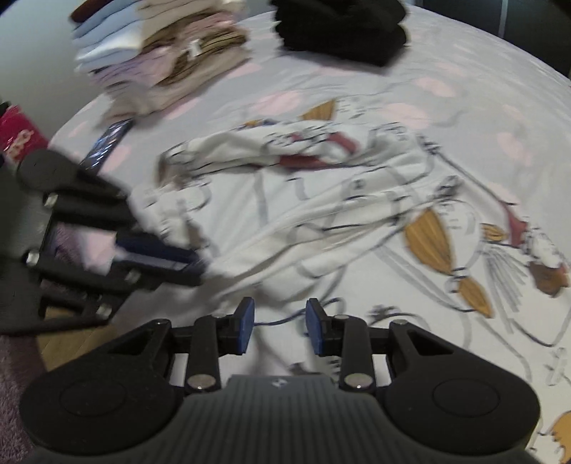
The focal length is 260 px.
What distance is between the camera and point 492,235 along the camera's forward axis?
0.649ft

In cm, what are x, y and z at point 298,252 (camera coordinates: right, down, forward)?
(1.4, 0.9, 21.7)

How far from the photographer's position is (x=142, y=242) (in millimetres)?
149

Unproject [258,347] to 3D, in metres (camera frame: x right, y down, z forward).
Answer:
(-0.017, 0.081, 0.192)

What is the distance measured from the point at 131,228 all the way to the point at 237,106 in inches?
11.83

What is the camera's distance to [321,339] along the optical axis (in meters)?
0.095

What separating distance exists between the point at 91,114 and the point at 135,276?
2.345 ft

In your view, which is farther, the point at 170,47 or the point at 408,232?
the point at 170,47

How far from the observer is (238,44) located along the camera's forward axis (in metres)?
0.444

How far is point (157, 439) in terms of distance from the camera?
0.113 ft

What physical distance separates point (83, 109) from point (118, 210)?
32.21 inches

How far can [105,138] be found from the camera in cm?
41.0

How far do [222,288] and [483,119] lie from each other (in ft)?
1.473

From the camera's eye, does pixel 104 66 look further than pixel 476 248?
Yes

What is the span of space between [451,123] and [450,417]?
39.4cm

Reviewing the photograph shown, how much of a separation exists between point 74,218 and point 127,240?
40 mm

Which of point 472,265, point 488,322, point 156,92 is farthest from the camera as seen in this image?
point 156,92

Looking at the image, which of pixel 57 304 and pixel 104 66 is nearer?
pixel 57 304

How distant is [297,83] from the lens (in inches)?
15.39

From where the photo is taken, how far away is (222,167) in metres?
0.272

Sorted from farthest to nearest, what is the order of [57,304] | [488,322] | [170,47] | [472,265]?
1. [170,47]
2. [472,265]
3. [488,322]
4. [57,304]

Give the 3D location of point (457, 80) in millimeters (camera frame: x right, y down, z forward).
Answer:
(356, -323, 378)

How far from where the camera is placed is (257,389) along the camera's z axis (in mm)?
53
